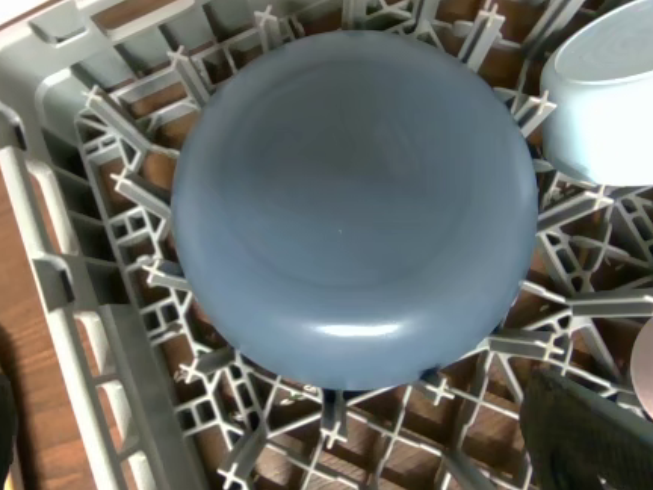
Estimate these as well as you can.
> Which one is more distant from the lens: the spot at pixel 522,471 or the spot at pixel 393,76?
spot at pixel 522,471
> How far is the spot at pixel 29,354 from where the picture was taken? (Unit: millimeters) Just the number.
327
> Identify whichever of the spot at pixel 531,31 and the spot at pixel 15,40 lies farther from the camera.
spot at pixel 531,31
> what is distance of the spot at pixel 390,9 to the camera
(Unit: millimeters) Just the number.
341
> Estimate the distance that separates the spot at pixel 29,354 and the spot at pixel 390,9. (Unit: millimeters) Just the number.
350
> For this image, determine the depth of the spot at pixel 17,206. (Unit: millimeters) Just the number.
242
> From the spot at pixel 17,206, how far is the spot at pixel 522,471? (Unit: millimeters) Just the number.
323
